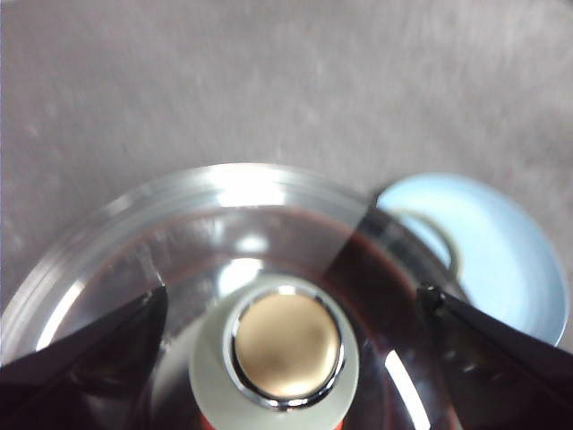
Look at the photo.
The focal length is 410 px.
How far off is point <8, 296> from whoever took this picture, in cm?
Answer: Roughly 32.4 cm.
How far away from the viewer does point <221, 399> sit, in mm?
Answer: About 160 mm from the camera.
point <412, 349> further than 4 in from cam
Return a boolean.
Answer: True
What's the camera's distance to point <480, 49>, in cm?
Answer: It's roughly 61.7 cm from the lens.
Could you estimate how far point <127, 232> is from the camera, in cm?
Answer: Roughly 22.7 cm.
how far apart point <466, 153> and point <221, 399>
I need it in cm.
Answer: 43.8 cm or so.
